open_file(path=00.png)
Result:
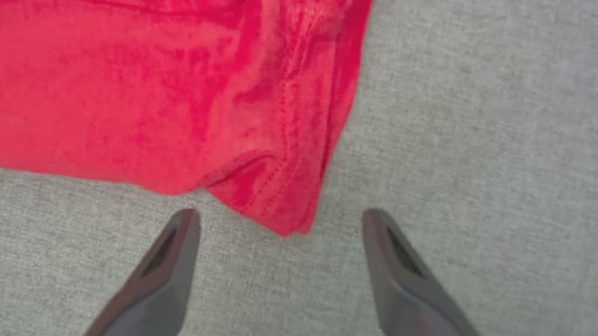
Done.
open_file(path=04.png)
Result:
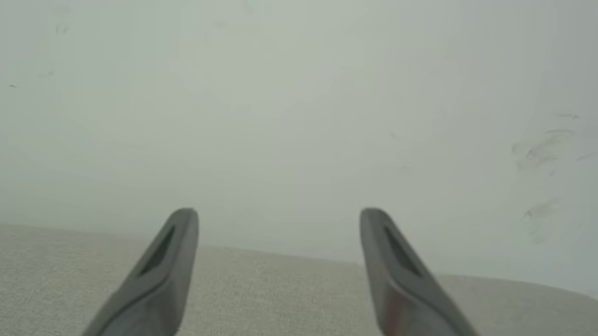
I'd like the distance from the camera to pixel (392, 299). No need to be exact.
8 centimeters

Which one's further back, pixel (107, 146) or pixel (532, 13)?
pixel (107, 146)

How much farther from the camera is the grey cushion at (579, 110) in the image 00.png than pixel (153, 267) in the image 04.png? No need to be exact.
7 centimeters

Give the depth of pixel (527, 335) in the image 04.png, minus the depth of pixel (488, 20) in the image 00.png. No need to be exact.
22 centimeters

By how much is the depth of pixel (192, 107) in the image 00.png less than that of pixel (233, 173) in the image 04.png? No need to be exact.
52 centimeters

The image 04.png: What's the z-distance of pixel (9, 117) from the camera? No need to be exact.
67 centimeters

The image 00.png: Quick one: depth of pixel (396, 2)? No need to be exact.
16 centimeters

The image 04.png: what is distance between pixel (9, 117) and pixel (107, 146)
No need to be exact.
18 centimeters

